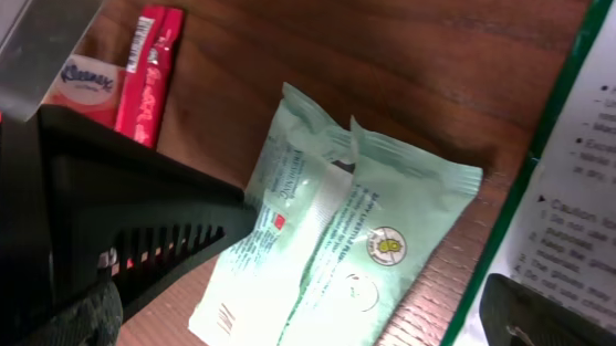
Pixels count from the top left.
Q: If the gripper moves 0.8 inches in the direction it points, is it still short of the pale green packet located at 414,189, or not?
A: yes
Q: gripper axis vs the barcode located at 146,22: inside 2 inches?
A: no
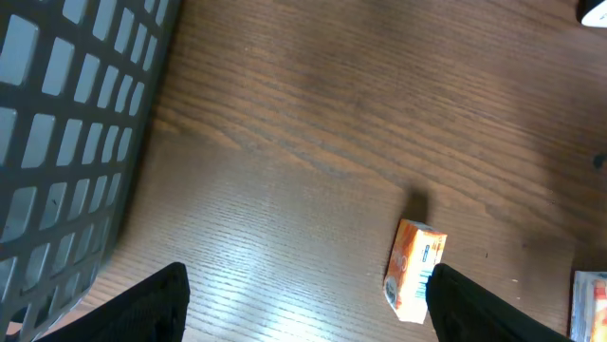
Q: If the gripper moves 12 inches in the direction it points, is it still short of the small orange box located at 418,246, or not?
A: no
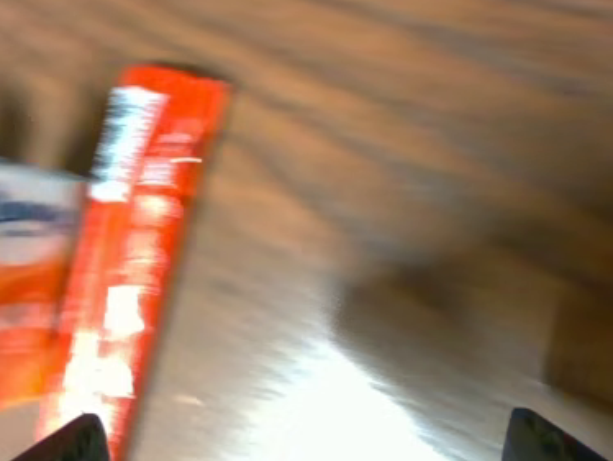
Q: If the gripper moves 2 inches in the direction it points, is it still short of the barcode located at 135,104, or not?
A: yes
